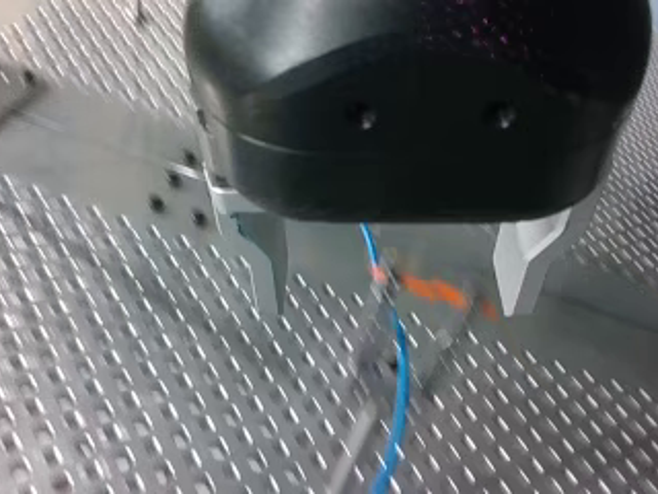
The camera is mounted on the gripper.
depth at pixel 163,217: 42.9cm
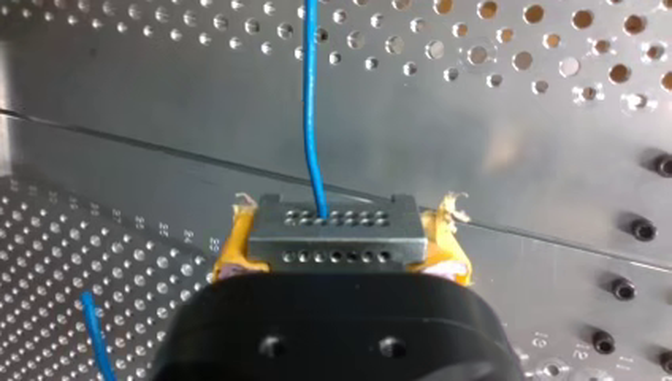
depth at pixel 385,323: 7.7cm
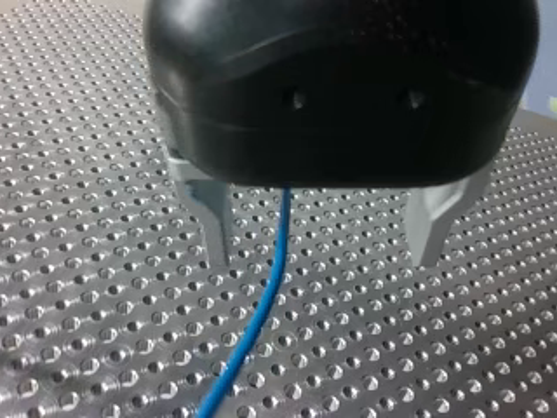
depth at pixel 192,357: 27.7cm
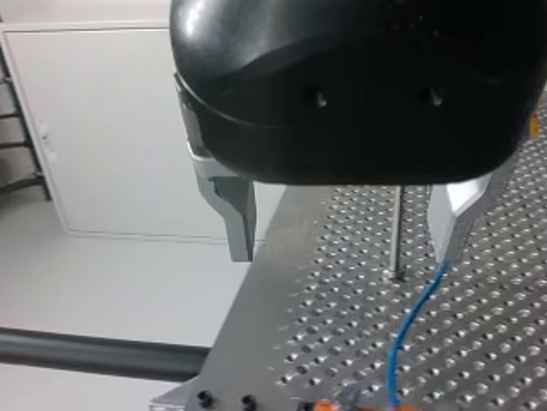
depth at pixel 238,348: 39.0cm
